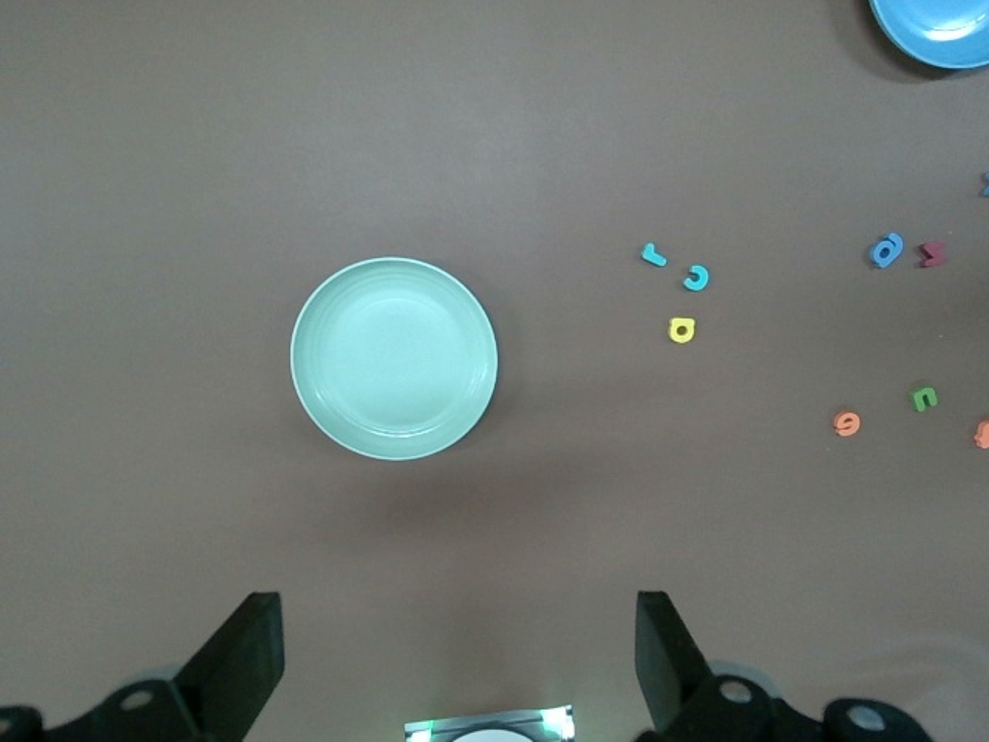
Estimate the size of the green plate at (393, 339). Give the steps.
True size ≈ 19.8 cm
Opposite edges: (291, 358), (496, 358)
Apparent size = 496 - 291 = 205 px
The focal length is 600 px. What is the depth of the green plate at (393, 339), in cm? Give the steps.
Distance = focal length × true size / apparent size = 600 × 19.8 / 205 = 58.0 cm
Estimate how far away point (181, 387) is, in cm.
59.6
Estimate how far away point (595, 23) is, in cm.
55.3
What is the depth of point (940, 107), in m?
0.585
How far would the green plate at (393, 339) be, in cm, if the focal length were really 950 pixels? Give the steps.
Distance = focal length × true size / apparent size = 950 × 19.8 / 205 = 91.8 cm
